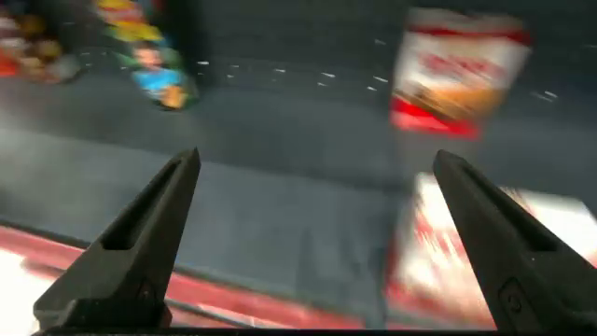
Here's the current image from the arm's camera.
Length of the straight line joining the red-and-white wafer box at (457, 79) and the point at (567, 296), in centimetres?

~31.8 cm.

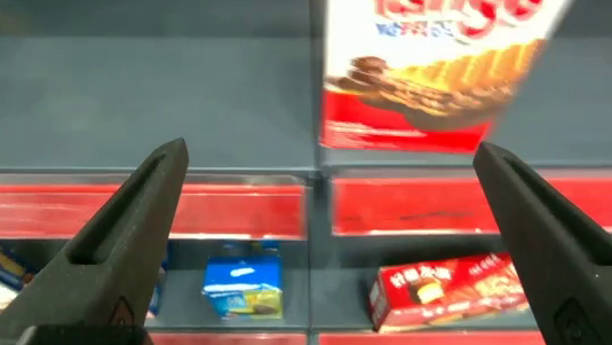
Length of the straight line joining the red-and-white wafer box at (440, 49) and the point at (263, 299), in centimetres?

~41.6 cm.

